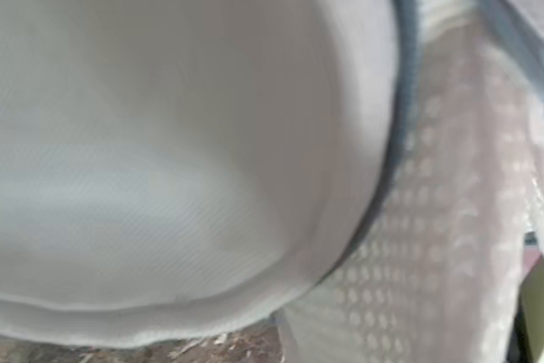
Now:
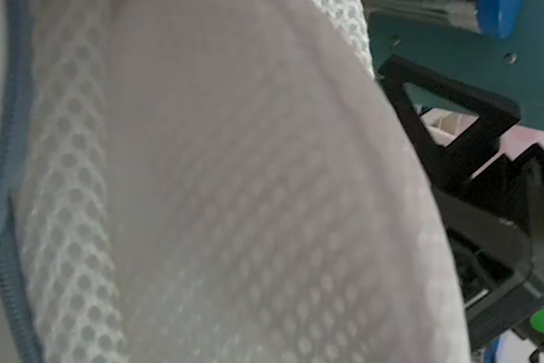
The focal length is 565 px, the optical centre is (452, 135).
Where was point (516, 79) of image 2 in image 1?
out of view
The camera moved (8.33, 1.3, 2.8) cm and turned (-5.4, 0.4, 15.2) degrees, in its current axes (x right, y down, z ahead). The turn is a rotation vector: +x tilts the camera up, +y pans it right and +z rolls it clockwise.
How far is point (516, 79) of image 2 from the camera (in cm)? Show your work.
Same point in image 1: out of view, so can't triangulate
Depth ≈ 38.9 cm
